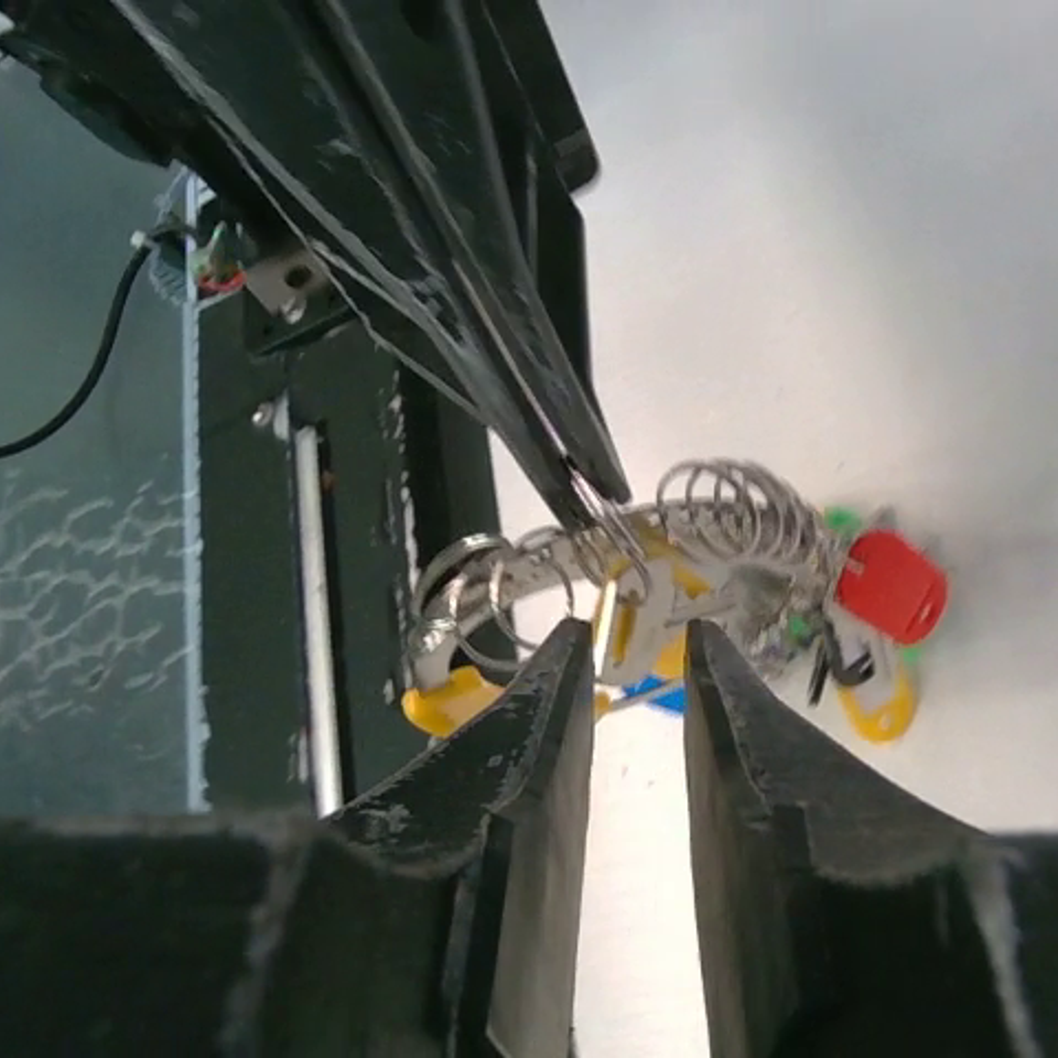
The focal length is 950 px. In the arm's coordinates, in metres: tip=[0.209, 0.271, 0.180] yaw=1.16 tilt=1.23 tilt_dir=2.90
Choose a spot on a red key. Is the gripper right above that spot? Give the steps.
Red key: pixel (895, 585)
Spot straight below the gripper: (877, 728)
Gap right in the picture ≈ 0.022 m
Gap up in the picture ≈ 0.029 m
Picture right, in the arm's axes = (cos(yaw), sin(yaw)) = (cos(1.16), sin(1.16)) = (0.399, 0.917)
Picture up, in the arm's axes = (-sin(yaw), cos(yaw)) = (-0.917, 0.399)
Move = gap right * picture right + gap up * picture up = 0.022 * (0.399, 0.917) + 0.029 * (-0.917, 0.399) = (-0.018, 0.032) m
Goal = tip + move = (0.209, 0.271) + (-0.018, 0.032) = (0.191, 0.303) m
Distance to move = sqrt((-0.018)^2 + 0.032^2) = 0.037 m
Lined up (within 0.02 m)? 0.037 >= 0.02, so no
